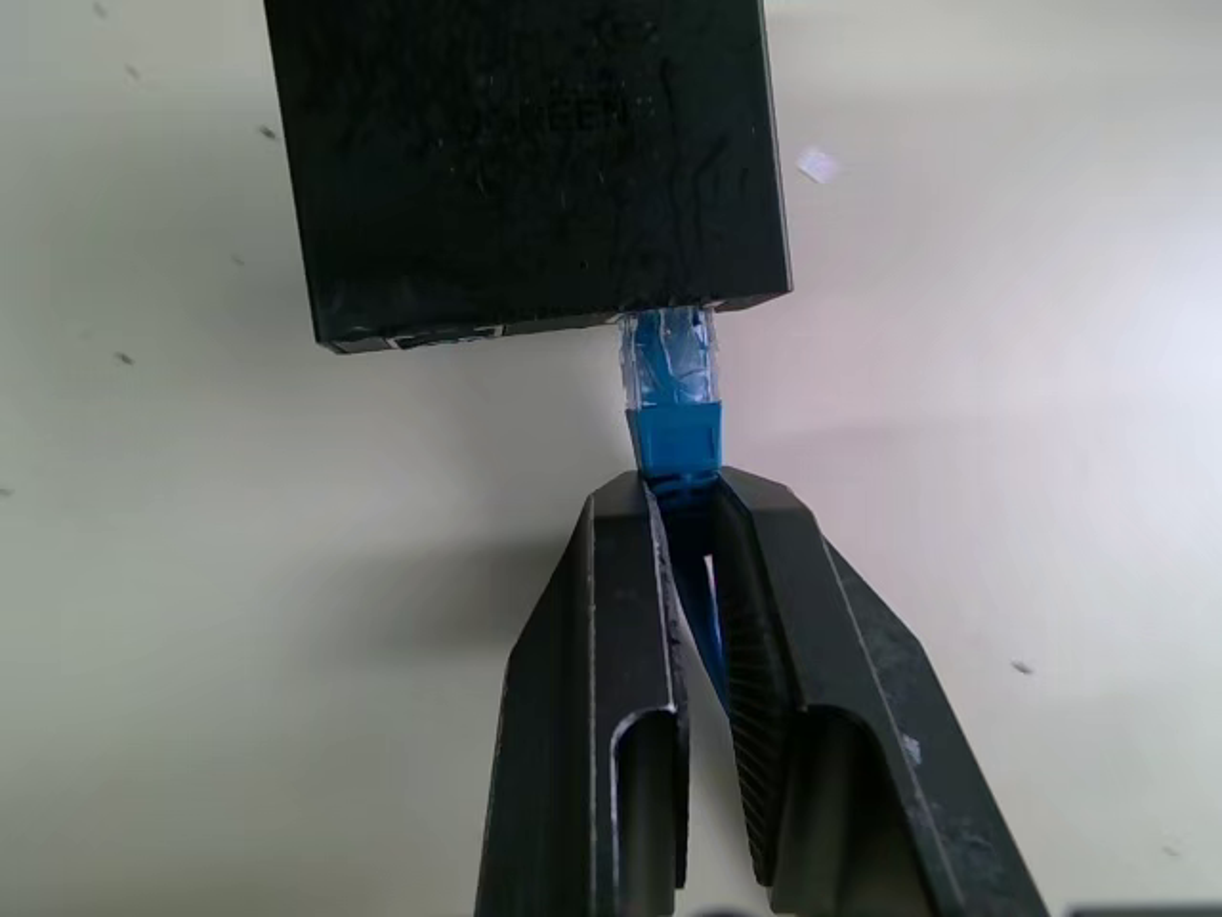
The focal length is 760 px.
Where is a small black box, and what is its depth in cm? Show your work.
Pixel: (516, 167)
Edges: (293, 178), (773, 129)
Size in the image = sqrt((773 - 293)**2 + (178 - 129)**2) = 482 px
Real size ~ 5.0 cm
Distance = focal length * real size / size in the image = 760 * 5.0 / 482 = 7.9 cm
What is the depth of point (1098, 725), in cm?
11.3
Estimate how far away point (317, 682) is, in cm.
9.8
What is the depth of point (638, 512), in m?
0.081
